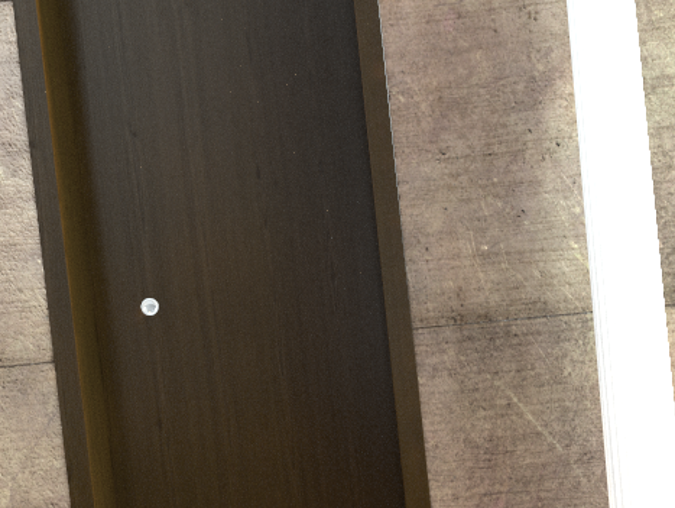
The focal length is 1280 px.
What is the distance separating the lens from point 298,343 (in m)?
3.77

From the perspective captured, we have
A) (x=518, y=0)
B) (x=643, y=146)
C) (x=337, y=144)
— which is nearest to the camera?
(x=643, y=146)

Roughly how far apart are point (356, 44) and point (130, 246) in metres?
0.88

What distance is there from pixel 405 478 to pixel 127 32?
149cm

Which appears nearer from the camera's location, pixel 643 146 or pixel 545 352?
pixel 643 146

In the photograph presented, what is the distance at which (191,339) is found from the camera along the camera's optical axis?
3.78 meters

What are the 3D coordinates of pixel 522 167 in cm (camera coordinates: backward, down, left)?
(-345, -23, -50)

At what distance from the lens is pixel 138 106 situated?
3700mm

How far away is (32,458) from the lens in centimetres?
359

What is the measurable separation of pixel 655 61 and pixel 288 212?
1107 millimetres

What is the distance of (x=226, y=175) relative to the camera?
146 inches

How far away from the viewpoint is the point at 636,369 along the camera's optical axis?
10.5ft

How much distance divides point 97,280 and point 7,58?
2.33 ft

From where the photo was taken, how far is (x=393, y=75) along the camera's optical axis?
3.43 meters

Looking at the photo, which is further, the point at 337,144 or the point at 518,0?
the point at 337,144

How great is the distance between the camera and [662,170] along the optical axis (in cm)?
343

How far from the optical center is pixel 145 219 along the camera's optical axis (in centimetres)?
374

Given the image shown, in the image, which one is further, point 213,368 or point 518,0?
point 213,368

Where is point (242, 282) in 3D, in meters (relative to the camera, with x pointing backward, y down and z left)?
(-3.75, 0.08, 0.28)

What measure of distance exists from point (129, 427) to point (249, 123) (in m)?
0.97

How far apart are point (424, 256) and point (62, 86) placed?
45.1 inches

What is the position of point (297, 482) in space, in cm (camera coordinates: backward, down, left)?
(-382, 67, 12)

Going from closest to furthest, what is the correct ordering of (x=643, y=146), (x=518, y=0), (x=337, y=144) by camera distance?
(x=643, y=146)
(x=518, y=0)
(x=337, y=144)
